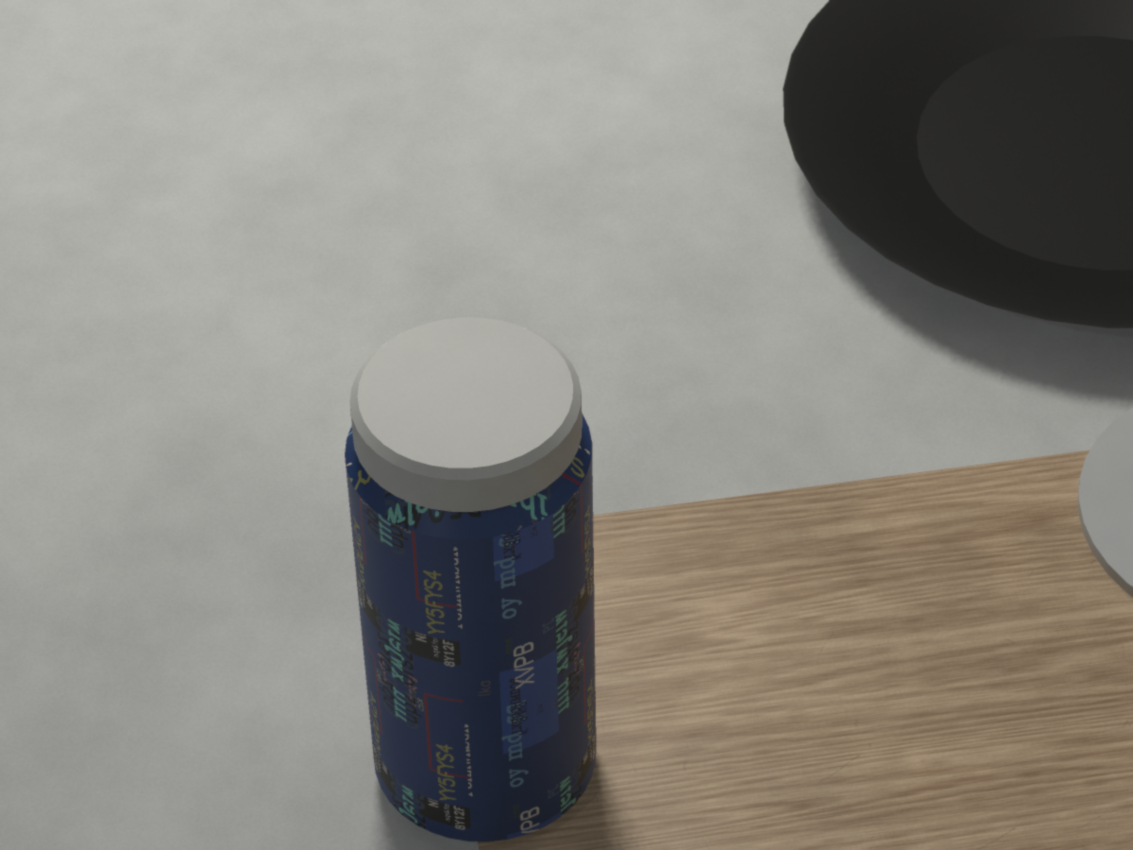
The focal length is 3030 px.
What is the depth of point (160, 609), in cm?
88.6
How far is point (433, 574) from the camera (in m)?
0.742
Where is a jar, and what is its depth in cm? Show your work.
Location: (475, 576)
Edges: (357, 581), (593, 577)
Size in pixels = √((593 - 357)² + (581 - 577)²) = 236 px
Real size ≈ 6.0 cm
Distance = focal length × real size / size in pixels = 3030 × 6.0 / 236 = 77.0 cm
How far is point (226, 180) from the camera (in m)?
1.023
